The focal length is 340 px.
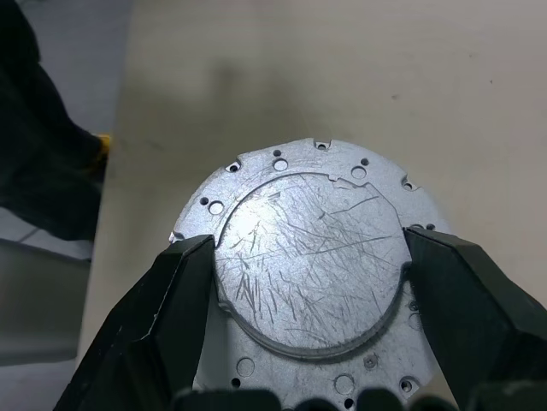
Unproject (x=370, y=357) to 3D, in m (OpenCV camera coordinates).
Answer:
(0.026, 0.038, 0.085)

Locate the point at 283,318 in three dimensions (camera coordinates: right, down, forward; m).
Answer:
(0.004, 0.030, 0.089)

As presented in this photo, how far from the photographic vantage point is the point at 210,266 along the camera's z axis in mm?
96

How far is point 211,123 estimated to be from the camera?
17.0 centimetres

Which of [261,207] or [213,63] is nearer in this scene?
[261,207]

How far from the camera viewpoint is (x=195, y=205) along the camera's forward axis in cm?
10.9

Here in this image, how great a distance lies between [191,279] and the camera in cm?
8.0

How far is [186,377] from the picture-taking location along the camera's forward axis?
0.074 metres

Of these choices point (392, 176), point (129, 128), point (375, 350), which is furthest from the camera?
point (129, 128)

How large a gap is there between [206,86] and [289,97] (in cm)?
4.6

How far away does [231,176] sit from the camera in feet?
0.366

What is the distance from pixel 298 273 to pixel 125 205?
0.319 ft

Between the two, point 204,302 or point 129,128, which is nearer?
point 204,302

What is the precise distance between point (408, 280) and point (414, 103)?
4.28 inches

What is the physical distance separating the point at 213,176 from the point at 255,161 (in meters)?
0.015

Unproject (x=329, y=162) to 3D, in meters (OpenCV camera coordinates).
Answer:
(0.020, -0.014, 0.109)

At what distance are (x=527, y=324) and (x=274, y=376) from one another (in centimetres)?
5.6

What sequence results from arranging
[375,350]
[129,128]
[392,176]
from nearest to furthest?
[375,350] < [392,176] < [129,128]

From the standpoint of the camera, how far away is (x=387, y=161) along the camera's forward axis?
0.109 metres

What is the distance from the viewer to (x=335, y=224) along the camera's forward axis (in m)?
0.100

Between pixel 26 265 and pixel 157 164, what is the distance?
200 millimetres

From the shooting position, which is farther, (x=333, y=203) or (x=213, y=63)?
(x=213, y=63)

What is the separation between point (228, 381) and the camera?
3.37 inches
